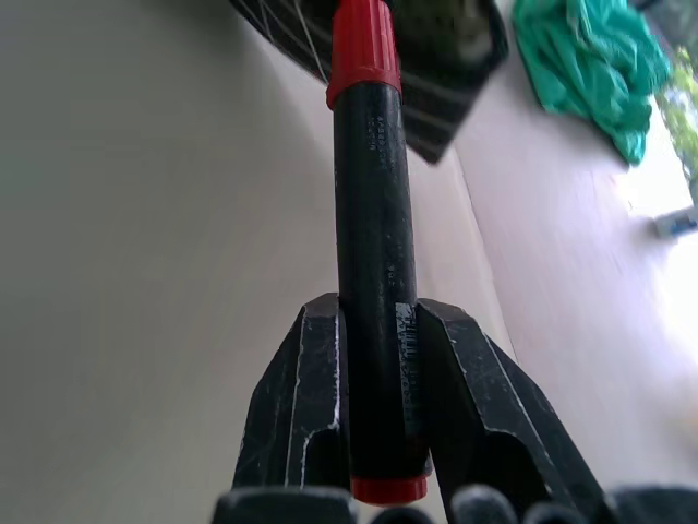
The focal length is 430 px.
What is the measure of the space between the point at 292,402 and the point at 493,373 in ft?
0.100

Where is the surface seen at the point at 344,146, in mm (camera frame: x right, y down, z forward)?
(0, -26, 99)

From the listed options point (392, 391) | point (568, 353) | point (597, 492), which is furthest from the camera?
point (568, 353)

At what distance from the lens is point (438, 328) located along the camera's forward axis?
0.254 ft

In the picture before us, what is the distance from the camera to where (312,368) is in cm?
6.6

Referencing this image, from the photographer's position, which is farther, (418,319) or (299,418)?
(418,319)

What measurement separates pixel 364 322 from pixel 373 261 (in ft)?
0.043

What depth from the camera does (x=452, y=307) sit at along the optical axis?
0.088 metres

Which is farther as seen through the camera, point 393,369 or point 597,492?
point 393,369

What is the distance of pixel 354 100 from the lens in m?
0.099

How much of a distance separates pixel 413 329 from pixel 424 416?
16 millimetres

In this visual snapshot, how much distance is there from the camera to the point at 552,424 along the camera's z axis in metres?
0.060

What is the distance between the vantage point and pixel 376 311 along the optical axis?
8.5 centimetres

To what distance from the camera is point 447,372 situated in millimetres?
70

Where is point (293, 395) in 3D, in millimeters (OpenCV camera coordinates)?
(-7, 19, 62)

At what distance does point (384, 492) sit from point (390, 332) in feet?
0.095

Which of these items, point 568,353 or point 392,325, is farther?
point 568,353

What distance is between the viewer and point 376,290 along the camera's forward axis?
0.284ft

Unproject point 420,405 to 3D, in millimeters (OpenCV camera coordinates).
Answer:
(14, 27, 80)

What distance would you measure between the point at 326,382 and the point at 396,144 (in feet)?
0.196

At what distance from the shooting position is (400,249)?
92mm

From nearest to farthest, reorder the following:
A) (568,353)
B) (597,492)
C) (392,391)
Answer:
(597,492) → (392,391) → (568,353)
